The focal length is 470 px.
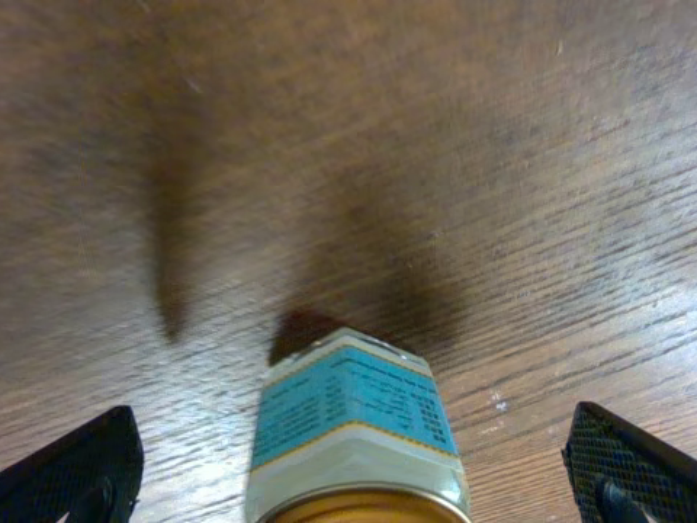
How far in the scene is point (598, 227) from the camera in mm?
98

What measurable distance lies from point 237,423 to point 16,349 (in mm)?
52

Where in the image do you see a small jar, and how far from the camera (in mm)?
(356, 422), 79 mm

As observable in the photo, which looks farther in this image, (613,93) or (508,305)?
(508,305)

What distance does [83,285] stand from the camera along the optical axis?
98 mm

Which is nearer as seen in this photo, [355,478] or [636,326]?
[355,478]

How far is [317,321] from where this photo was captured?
4.14 inches

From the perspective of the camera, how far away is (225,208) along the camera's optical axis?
0.09 metres

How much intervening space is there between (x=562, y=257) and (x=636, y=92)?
0.04 m

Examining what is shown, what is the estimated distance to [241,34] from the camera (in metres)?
0.08

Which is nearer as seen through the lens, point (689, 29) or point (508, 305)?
point (689, 29)

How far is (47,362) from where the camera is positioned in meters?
0.11

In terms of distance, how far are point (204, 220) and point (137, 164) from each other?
1.5 cm

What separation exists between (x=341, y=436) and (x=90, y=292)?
0.201 ft

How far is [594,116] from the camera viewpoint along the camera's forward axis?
3.45 inches

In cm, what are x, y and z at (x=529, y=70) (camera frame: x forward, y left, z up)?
(8.3, -3.2, 3.4)

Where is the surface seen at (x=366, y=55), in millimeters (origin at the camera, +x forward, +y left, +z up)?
(81, -3, 35)

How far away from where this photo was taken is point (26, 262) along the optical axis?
9.5 centimetres
